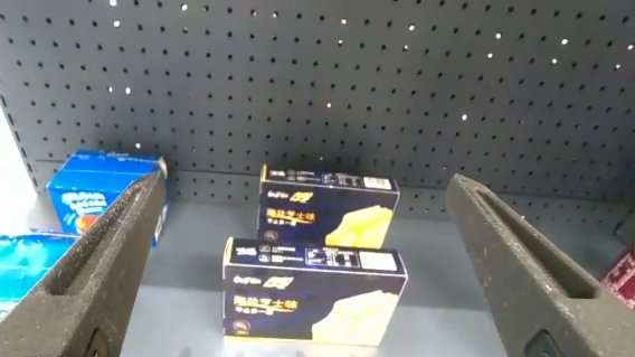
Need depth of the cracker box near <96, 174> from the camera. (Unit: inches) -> roughly 17.4 inches
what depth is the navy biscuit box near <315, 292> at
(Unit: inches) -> roughly 14.4 inches
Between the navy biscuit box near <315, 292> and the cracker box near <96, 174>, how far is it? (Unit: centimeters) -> roughly 29.8 centimeters
